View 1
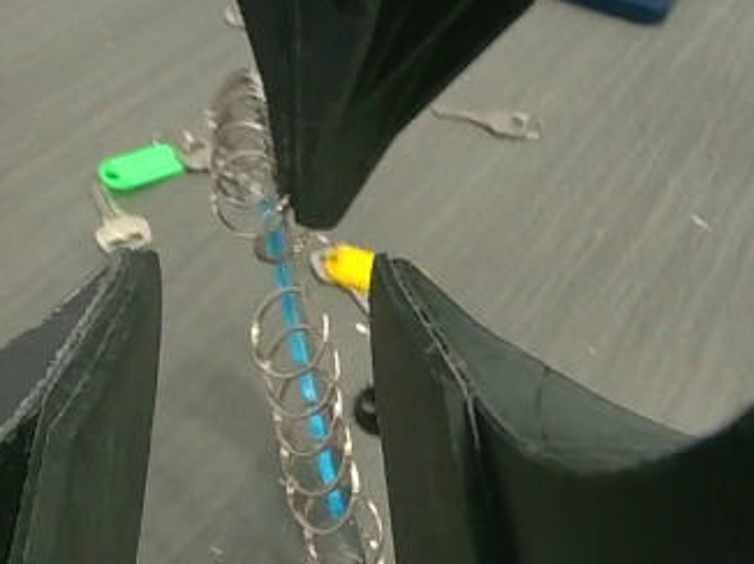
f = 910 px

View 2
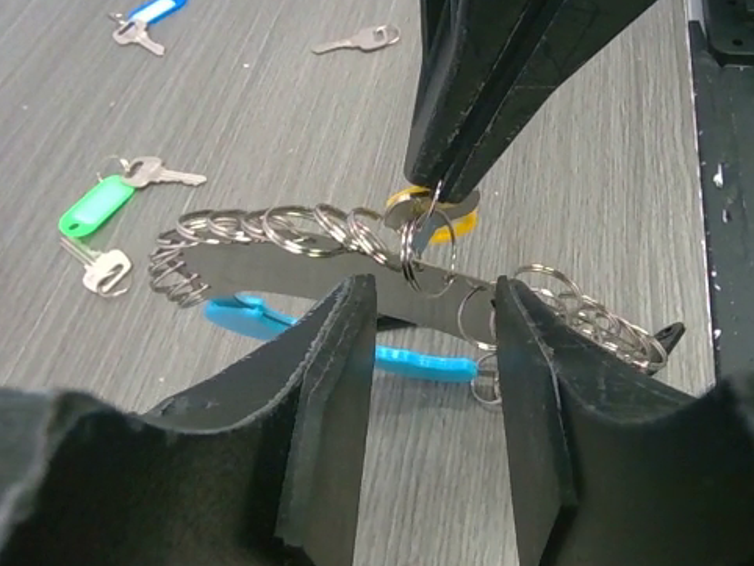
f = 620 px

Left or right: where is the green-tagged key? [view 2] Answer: left
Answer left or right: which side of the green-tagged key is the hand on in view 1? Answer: right
